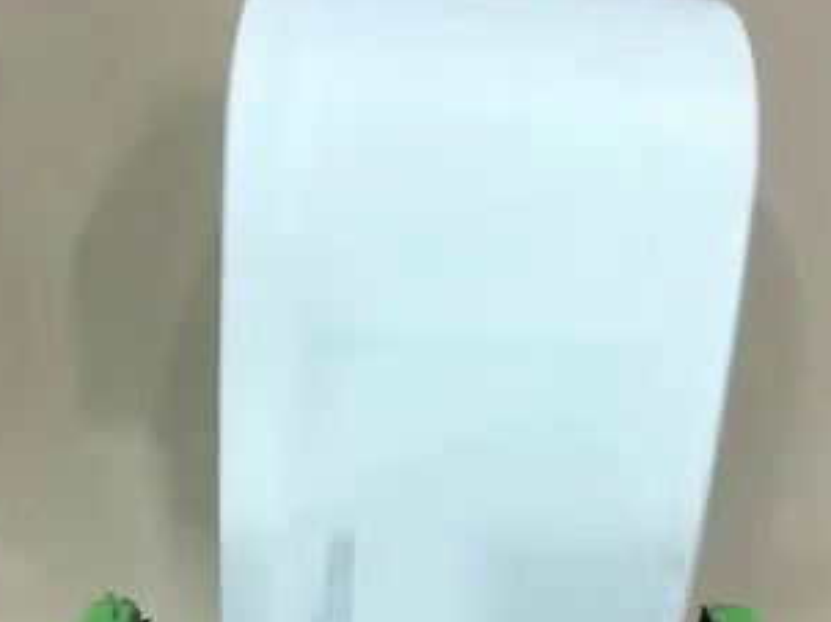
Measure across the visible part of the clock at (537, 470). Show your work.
Actual span ~ 4.4 cm
Edges: (219, 461), (711, 476)
Span in the image = sqrt((711 - 219)**2 + (476 - 461)**2) = 492 px
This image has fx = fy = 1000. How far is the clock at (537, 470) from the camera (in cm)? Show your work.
Depth = focal length * actual span / span in the image = 1000 * 4.4 / 492 = 8.9 cm
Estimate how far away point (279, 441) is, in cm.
8.6
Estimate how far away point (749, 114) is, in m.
0.078
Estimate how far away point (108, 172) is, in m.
0.153
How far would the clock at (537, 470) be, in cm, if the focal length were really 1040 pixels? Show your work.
Depth = focal length * actual span / span in the image = 1040 * 4.4 / 492 = 9.3 cm
